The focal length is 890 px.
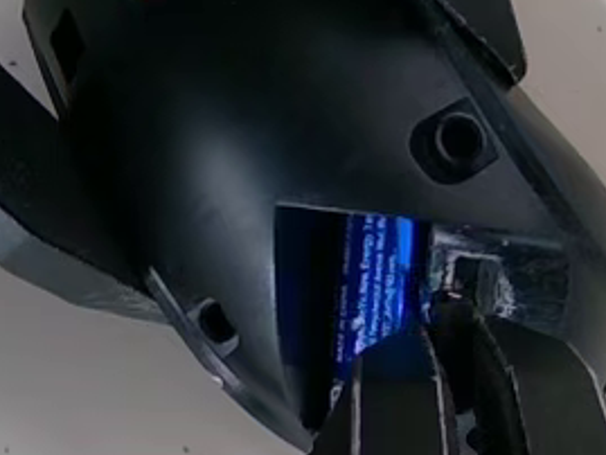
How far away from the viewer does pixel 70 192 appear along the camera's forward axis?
0.408 ft

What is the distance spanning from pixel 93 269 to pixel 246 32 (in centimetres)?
3.7

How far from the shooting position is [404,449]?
0.069 metres

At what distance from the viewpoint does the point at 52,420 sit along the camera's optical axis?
161 mm

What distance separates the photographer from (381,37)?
10.8 cm

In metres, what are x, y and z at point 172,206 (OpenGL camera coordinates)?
(-0.017, 0.003, -0.117)

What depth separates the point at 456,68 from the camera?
0.106 meters

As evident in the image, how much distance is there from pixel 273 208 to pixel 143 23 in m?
0.032

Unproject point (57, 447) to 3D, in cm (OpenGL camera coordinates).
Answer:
(-4.4, -4.0, -16.2)

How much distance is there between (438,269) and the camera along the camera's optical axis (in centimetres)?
11.3

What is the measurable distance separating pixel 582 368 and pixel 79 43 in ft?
0.277

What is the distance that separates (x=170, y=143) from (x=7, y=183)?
21mm

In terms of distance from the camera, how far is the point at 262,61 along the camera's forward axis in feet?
0.364

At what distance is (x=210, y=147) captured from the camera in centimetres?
11.3

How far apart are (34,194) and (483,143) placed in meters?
0.058

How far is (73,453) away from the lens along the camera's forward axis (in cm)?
16.0

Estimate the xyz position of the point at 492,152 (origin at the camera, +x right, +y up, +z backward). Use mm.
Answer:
(22, 9, -105)
